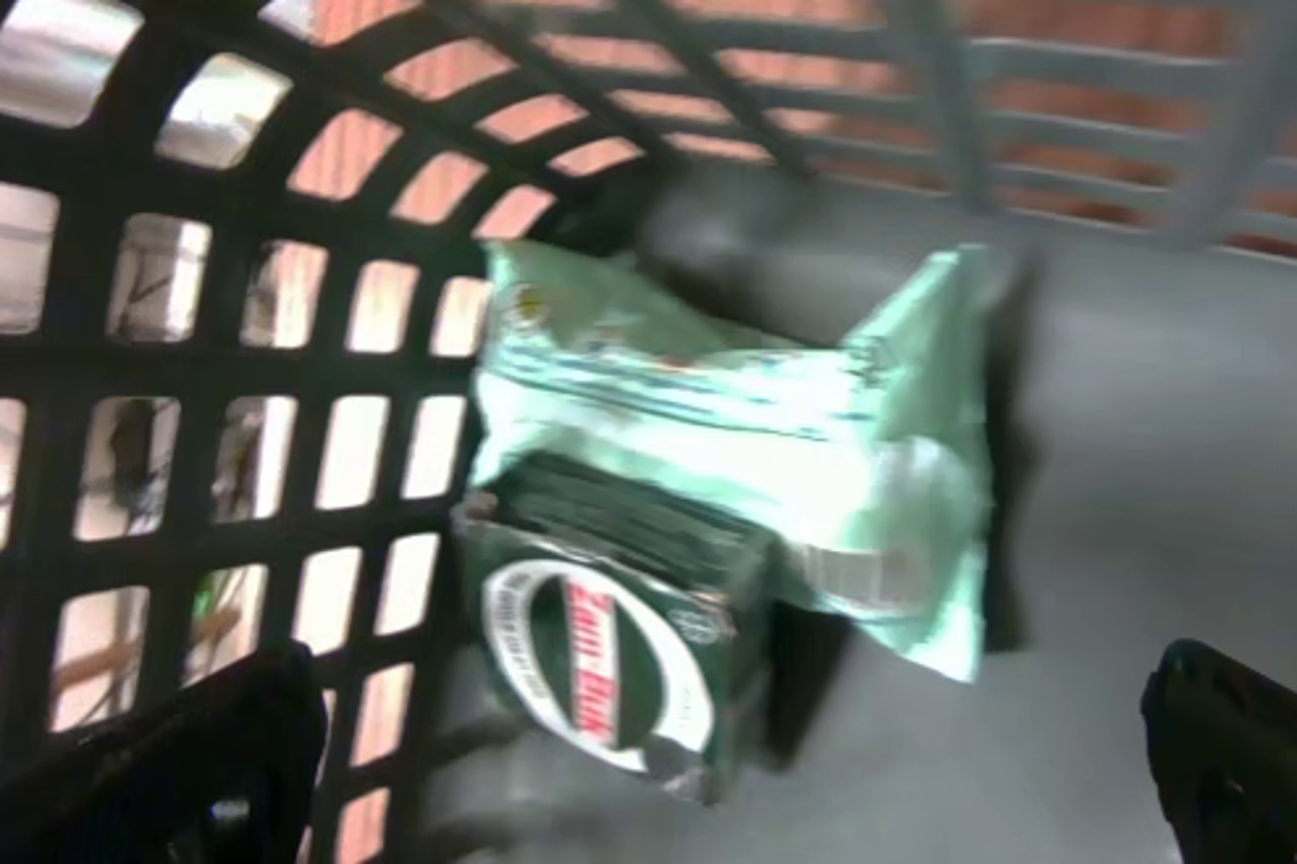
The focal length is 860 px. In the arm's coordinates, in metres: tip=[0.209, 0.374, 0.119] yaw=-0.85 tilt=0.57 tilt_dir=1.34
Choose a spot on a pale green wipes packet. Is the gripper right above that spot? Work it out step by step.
Pale green wipes packet: at (820, 439)
Going straight down, the gripper lands at: (848, 573)
Error right in the picture ~ -0.003 m
Error up in the picture ~ 0.025 m
Picture right, in the arm's axes = (cos(yaw), sin(yaw)) = (cos(-0.85), sin(-0.85)) = (0.660, -0.751)
Picture up, in the arm's axes = (-sin(yaw), cos(yaw)) = (0.751, 0.660)
Move = error right * picture right + error up * picture up = -0.003 * (0.660, -0.751) + 0.025 * (0.751, 0.660) = (0.017, 0.019) m
New position = tip + move = (0.209, 0.374) + (0.017, 0.019) = (0.226, 0.393) m
Length of the move = sqrt(0.017**2 + 0.019**2) = 0.025 m
Lined up (within 0.02 m)? 0.025 >= 0.02, so no
